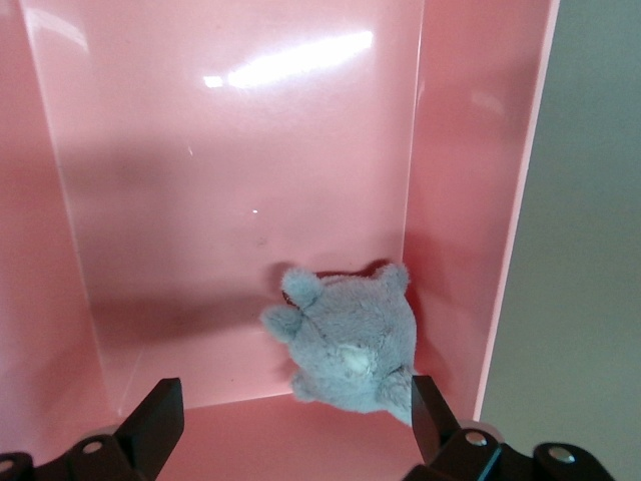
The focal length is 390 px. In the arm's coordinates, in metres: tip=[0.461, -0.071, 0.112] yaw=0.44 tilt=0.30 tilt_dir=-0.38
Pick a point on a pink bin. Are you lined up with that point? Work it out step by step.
Pink bin: pixel (196, 147)
Spot straight below the gripper: (270, 274)
Error right in the image ≈ -0.039 m
Error up in the image ≈ 0.088 m
Image right, in the arm's axes = (cos(yaw), sin(yaw)) = (cos(0.44), sin(0.44)) = (0.905, 0.426)
Image up, in the arm's axes = (-sin(yaw), cos(yaw)) = (-0.426, 0.905)
Move = error right * image right + error up * image up = -0.039 * (0.905, 0.426) + 0.088 * (-0.426, 0.905) = (-0.073, 0.063) m
Target = tip + move = (0.461, -0.071) + (-0.073, 0.063) = (0.388, -0.008) m
Length of the move = sqrt((-0.073)^2 + 0.063^2) = 0.096 m
Lined up (within 0.02 m)? 0.096 >= 0.02, so no
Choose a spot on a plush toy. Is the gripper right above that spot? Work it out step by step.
Plush toy: pixel (348, 328)
Spot straight below the gripper: (270, 274)
Error right in the image ≈ 0.041 m
Error up in the image ≈ -0.017 m
Image right, in the arm's axes = (cos(yaw), sin(yaw)) = (cos(0.44), sin(0.44)) = (0.905, 0.426)
Image up, in the arm's axes = (-sin(yaw), cos(yaw)) = (-0.426, 0.905)
Move = error right * image right + error up * image up = 0.041 * (0.905, 0.426) + (-0.017) * (-0.426, 0.905) = (0.044, 0.002) m
Target = tip + move = (0.461, -0.071) + (0.044, 0.002) = (0.505, -0.069) m
Length of the move = sqrt(0.044^2 + 0.002^2) = 0.044 m
Lined up (within 0.02 m)? 0.044 >= 0.02, so no
